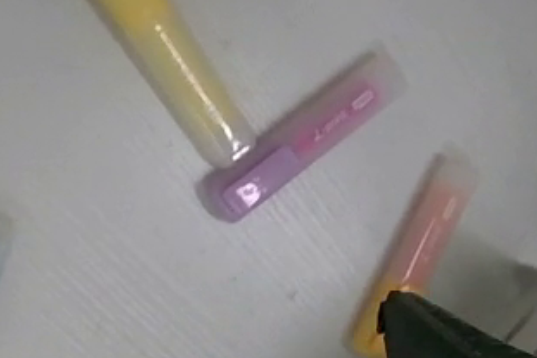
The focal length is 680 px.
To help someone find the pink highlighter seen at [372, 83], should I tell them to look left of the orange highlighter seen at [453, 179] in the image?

Yes.

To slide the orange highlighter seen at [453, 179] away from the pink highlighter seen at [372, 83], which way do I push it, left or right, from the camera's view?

Right.

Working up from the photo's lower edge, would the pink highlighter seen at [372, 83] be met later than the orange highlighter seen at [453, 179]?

Yes.

